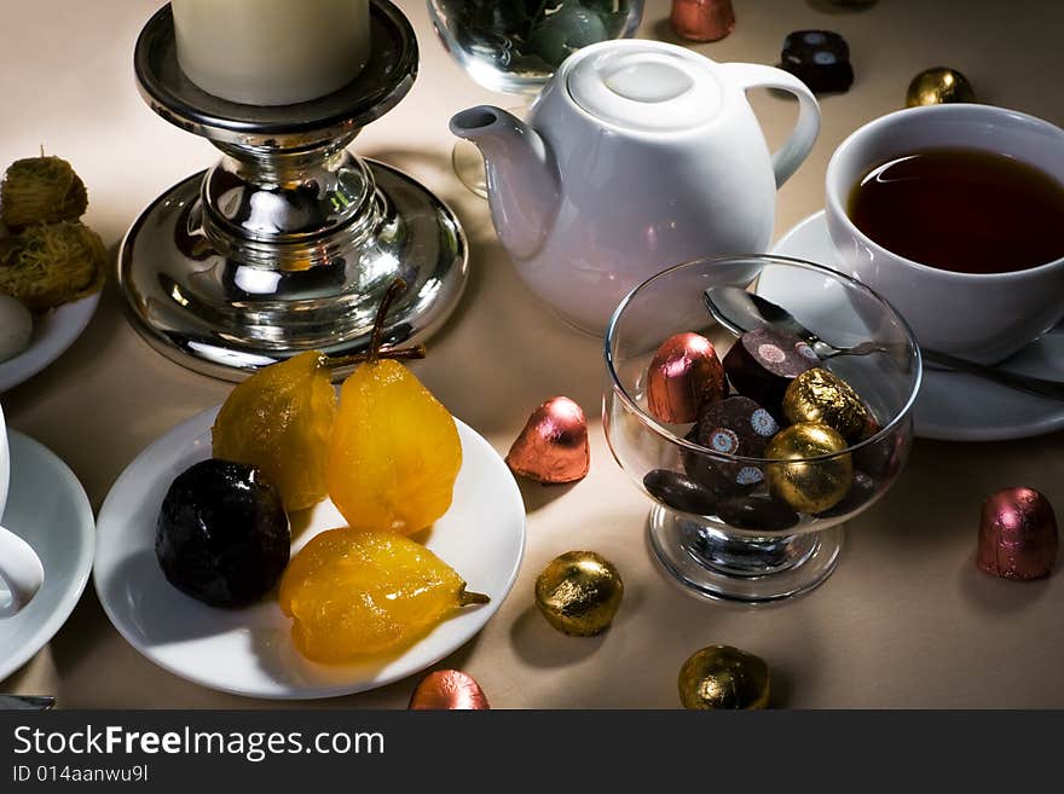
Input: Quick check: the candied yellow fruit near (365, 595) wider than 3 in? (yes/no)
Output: No.
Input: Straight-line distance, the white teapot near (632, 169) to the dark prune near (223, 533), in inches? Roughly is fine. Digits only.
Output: 9
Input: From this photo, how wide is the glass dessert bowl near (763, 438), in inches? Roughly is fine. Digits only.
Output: 5
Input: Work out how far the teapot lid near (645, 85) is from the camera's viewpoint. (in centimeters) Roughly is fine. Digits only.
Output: 84
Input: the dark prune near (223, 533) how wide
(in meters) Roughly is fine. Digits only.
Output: 0.05
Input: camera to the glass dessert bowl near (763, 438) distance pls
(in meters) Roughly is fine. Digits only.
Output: 0.75
